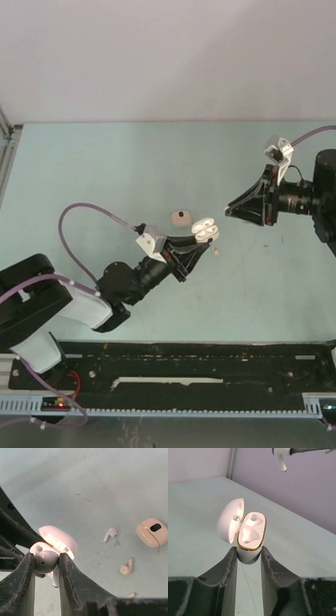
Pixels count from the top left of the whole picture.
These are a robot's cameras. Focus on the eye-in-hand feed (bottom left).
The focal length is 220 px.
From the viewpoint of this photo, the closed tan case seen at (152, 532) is 40.0cm away.
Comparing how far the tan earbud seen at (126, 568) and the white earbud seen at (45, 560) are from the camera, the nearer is the white earbud.
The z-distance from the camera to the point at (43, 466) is 58.2cm.
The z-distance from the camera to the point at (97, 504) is 48.3cm.
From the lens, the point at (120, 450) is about 54.0cm away.
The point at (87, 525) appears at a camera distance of 46.4cm.
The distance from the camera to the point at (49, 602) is 40.6cm.
